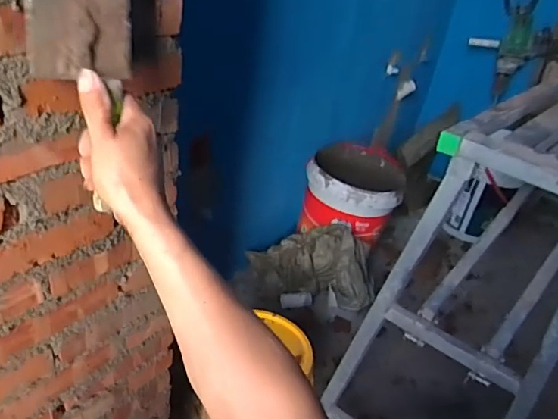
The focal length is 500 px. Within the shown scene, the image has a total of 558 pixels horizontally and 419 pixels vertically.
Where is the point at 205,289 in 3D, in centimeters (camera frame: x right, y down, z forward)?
(-6.6, 7.2, 43.6)

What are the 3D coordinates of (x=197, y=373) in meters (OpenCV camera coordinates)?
(-0.073, 0.147, 0.429)

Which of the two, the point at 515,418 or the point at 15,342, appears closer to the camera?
the point at 15,342

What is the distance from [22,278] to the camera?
56.7 centimetres

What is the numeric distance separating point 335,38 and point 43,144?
1212mm

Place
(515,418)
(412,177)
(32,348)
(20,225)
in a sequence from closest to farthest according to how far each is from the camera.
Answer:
(20,225)
(32,348)
(515,418)
(412,177)

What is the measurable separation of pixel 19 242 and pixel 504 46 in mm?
1975

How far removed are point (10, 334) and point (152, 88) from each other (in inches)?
13.65

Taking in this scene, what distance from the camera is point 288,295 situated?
157.6 cm

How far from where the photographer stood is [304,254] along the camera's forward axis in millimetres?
1579

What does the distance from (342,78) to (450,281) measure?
0.965m

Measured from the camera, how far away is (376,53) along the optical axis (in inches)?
71.62

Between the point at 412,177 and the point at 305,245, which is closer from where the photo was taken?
the point at 305,245

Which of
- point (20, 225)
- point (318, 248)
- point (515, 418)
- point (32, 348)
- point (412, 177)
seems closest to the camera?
point (20, 225)

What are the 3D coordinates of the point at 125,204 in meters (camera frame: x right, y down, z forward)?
(-0.135, -0.003, 0.435)

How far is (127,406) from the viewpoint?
0.862 meters

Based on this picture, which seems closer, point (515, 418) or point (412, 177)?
point (515, 418)

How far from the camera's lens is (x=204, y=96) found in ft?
5.256

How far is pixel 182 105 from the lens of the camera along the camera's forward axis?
1.648 meters

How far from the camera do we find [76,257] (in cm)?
62.4

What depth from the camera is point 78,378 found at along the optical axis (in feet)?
2.361

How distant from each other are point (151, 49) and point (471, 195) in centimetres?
169.0

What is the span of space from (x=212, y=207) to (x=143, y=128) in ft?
2.619
